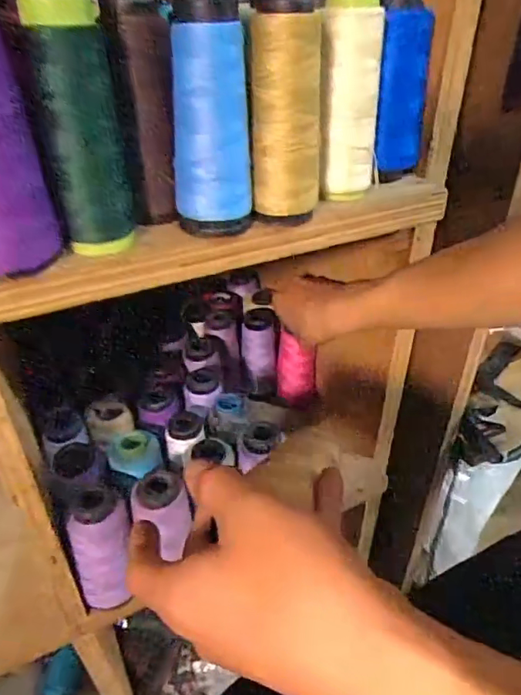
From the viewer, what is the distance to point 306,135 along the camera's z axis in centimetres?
28.5

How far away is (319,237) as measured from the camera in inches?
13.16

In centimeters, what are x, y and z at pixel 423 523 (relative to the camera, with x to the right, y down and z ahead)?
(21.0, 22.7, 66.0)

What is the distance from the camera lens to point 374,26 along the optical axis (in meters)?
0.295

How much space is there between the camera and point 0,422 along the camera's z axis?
29.6 cm

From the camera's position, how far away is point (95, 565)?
390 millimetres

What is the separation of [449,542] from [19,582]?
2.058 ft

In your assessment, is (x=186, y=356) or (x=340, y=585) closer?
(x=340, y=585)

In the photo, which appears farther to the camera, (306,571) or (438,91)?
(438,91)

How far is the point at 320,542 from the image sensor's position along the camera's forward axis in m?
0.174

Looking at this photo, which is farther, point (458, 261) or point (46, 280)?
point (458, 261)

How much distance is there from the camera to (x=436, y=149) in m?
0.384

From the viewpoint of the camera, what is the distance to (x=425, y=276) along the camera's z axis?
38.2 centimetres

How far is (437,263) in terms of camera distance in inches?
15.02

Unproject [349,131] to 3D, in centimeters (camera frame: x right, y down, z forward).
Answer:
(5.6, -13.7, 32.4)

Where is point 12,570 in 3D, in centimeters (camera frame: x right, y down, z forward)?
(-21.8, 19.7, 45.1)

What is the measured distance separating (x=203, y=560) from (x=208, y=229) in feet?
0.585

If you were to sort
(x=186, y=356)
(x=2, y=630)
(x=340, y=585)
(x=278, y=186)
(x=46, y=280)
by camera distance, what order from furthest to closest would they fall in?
1. (x=186, y=356)
2. (x=2, y=630)
3. (x=278, y=186)
4. (x=46, y=280)
5. (x=340, y=585)

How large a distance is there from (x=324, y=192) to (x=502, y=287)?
5.27 inches

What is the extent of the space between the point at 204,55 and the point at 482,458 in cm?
52.6

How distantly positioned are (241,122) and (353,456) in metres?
0.403

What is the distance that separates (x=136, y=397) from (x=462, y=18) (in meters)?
0.395

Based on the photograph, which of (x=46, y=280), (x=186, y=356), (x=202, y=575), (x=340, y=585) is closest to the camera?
(x=340, y=585)
